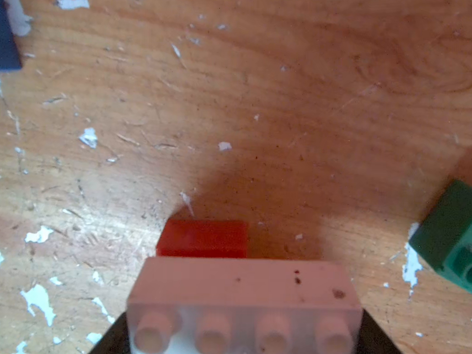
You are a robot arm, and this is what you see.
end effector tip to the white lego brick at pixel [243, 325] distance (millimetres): 16
